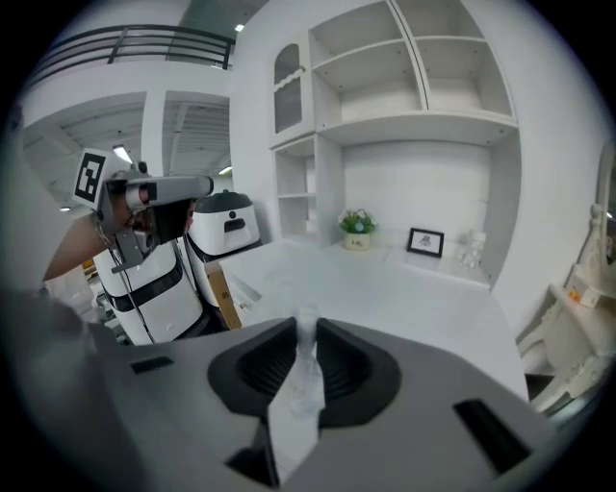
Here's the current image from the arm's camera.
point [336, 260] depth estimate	0.566 m.
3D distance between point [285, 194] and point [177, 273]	0.867 m.
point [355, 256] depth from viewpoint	0.595 m.
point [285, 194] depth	0.725 m.
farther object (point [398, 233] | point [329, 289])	Point [398, 233].
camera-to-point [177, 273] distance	0.749 m.
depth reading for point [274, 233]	1.282 m.
